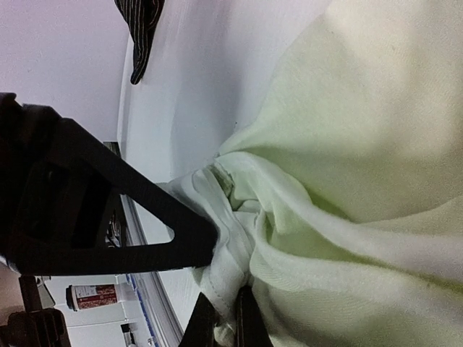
Query: How far is the black striped underwear at pixel <142, 29> laterally from where the fingertips are?
Result: 9.2 cm to the left
